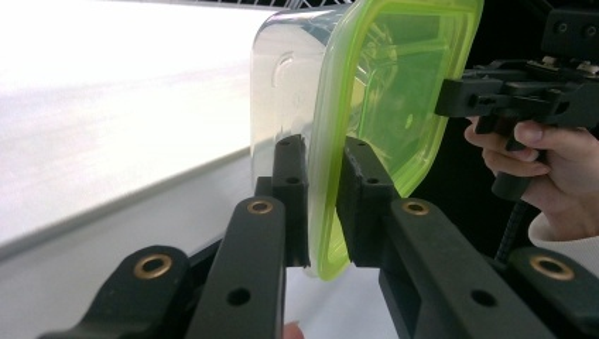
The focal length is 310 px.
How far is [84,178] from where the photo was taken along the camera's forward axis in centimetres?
32.1

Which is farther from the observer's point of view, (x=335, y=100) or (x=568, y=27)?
(x=568, y=27)

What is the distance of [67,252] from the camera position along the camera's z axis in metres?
0.276

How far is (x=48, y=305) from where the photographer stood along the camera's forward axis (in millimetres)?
249

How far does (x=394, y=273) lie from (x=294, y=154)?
4.6 centimetres

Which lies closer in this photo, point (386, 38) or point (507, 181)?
point (386, 38)

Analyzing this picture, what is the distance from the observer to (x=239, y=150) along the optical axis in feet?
1.501

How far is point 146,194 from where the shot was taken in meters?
0.346

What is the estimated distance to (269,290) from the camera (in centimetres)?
5.2

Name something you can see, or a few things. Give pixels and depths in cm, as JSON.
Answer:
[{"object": "container", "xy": [382, 91], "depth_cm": 19.2}]

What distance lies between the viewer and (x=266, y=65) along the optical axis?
15.4 cm

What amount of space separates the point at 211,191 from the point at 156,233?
86 millimetres

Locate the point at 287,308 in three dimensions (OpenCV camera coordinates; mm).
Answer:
(-15, 166, 366)

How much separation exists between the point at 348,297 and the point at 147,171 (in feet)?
1.007

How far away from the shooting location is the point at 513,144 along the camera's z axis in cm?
23.0

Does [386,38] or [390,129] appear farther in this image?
[390,129]

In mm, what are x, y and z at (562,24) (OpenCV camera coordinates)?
(189, -104, 218)

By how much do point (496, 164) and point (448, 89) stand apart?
98 millimetres
